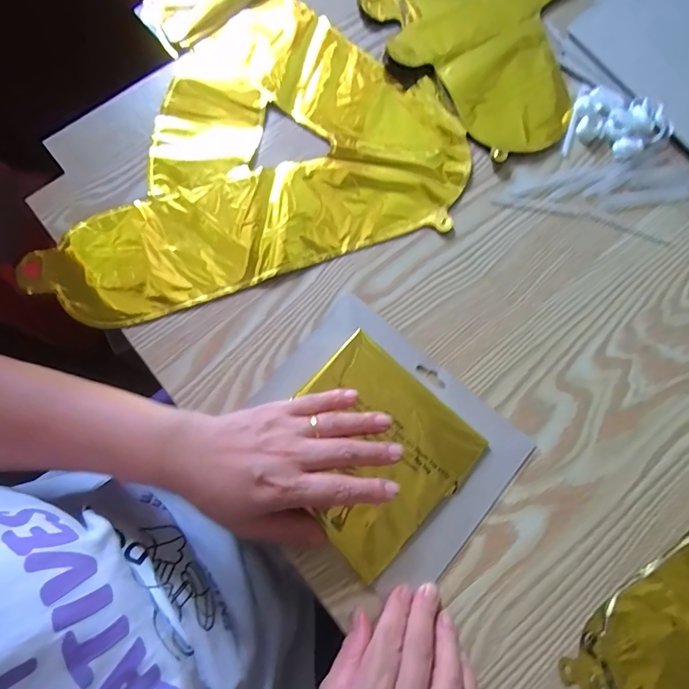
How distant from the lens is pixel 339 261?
15.04 inches

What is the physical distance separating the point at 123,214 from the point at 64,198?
0.057 m

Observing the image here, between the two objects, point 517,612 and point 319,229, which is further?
point 319,229

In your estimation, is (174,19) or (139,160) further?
(174,19)

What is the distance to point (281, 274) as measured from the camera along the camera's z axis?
37.5 centimetres

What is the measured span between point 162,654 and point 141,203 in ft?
1.118

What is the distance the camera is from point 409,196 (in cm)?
40.1

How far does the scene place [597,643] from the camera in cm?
31.0

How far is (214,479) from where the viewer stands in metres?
0.275

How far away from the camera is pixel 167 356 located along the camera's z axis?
35.1 centimetres

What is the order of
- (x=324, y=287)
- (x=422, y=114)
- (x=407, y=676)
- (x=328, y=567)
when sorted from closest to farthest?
(x=407, y=676) < (x=328, y=567) < (x=324, y=287) < (x=422, y=114)

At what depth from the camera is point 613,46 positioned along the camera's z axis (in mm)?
527

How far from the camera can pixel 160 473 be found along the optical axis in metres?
0.281

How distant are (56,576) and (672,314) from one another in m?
0.473

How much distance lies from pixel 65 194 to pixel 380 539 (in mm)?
397

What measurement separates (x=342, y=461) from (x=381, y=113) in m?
0.336

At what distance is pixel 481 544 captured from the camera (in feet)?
1.065

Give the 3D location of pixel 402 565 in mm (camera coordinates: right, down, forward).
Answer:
(42, 163, 315)

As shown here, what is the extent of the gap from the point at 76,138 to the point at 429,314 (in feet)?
1.202

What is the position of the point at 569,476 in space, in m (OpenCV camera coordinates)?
(0.175, 0.104, 0.344)

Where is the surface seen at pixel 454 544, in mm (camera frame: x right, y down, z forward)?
(82, 150, 323)

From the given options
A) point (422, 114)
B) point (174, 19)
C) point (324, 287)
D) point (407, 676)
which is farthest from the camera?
point (174, 19)
